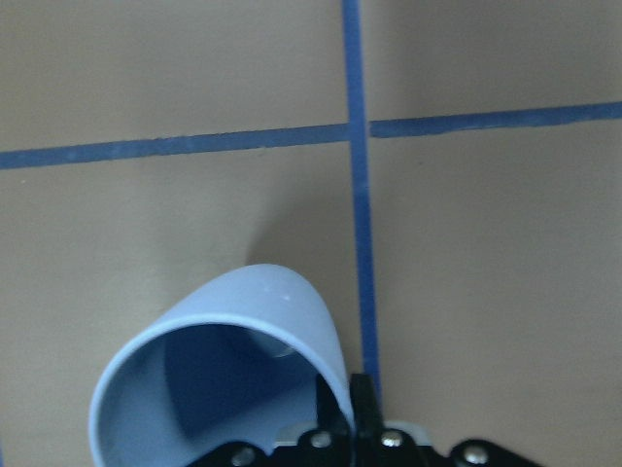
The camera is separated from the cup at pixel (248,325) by 0.13 meters.
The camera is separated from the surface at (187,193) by 0.26 meters.
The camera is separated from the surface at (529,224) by 0.26 meters.
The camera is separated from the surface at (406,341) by 0.27 meters.
